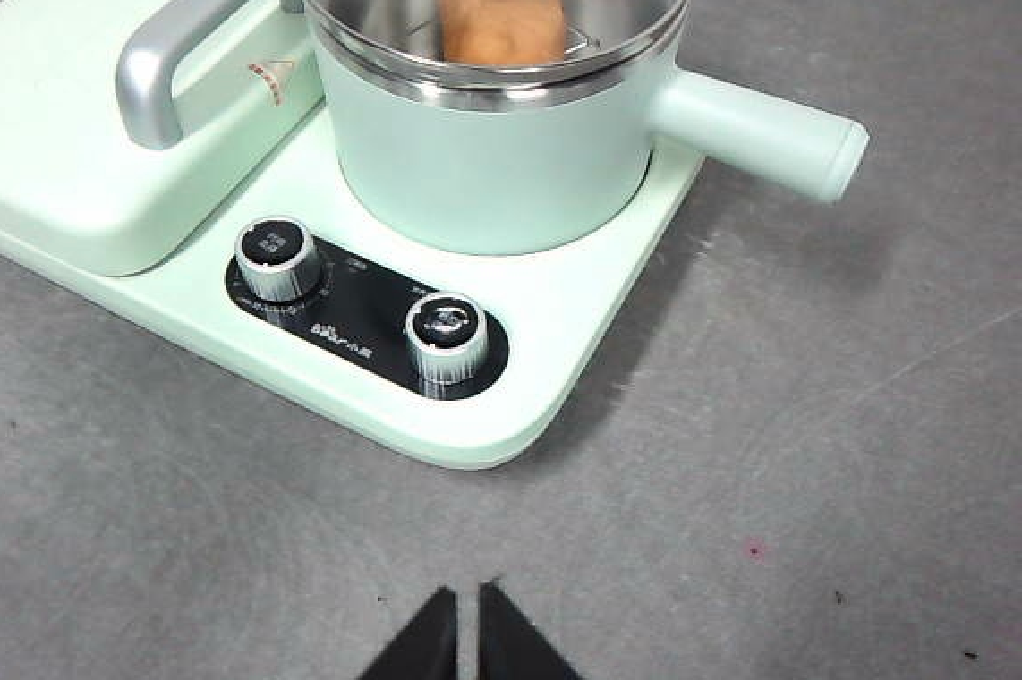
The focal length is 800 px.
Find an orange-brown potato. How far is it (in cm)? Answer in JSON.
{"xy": [498, 29], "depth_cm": 32.2}
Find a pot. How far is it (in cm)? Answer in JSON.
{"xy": [482, 161], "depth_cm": 31.8}
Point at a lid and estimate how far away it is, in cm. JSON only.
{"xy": [2, 122], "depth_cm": 36.5}
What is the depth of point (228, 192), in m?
0.380
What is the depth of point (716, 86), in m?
0.325
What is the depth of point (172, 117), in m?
0.348
